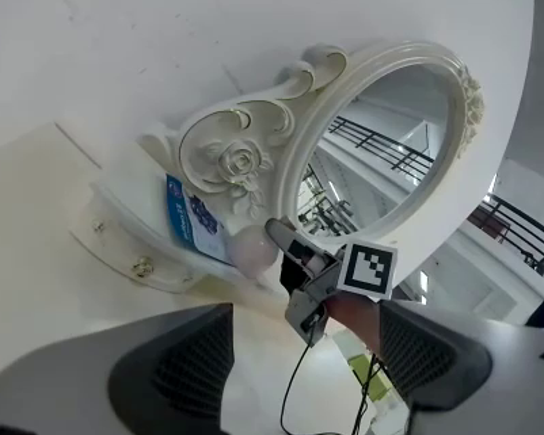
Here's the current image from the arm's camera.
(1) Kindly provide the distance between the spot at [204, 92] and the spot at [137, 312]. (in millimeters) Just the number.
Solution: 302
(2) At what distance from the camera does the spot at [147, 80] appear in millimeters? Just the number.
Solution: 244
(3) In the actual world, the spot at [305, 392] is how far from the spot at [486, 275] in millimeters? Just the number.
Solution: 3188
